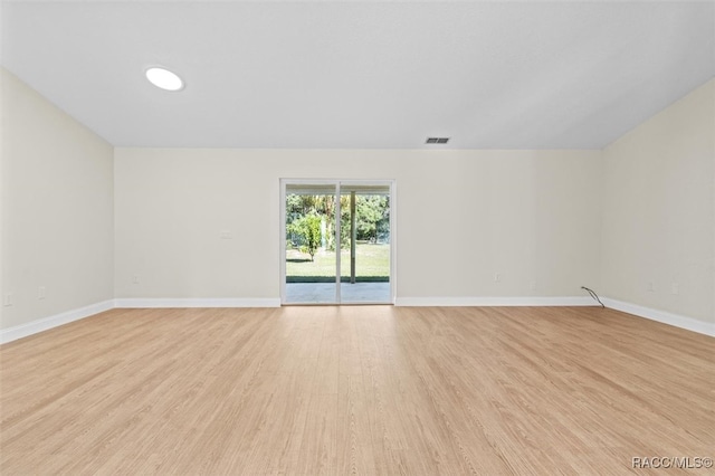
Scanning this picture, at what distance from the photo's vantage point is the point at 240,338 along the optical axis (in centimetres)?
378

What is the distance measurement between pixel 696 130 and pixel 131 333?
7199 mm

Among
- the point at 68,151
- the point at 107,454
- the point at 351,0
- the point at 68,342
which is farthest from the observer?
the point at 68,151

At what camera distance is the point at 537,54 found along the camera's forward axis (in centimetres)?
352

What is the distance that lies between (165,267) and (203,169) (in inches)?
65.6

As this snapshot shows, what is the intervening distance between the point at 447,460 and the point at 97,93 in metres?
5.17

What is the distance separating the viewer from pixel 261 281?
547 cm

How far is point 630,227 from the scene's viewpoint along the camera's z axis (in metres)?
5.07

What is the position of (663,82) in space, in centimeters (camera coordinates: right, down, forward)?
(361, -184, 405)

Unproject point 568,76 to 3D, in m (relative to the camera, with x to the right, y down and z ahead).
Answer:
(2.40, -1.84, 3.89)

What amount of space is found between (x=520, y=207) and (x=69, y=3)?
6001 millimetres

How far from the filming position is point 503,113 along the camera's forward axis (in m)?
4.59

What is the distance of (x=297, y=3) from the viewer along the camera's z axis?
9.78ft

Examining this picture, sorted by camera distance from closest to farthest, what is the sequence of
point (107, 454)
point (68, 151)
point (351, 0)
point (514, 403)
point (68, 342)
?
point (107, 454)
point (514, 403)
point (351, 0)
point (68, 342)
point (68, 151)

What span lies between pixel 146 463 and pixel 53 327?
147 inches

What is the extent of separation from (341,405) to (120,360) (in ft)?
7.23

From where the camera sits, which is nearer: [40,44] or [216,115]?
[40,44]

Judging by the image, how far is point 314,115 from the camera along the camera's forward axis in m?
4.60

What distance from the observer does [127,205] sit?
17.7 ft

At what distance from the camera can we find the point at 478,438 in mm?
1868

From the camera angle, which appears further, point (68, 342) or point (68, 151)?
point (68, 151)

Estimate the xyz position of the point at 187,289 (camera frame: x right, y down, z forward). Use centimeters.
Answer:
(-269, 82, 540)

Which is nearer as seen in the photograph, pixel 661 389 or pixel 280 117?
pixel 661 389
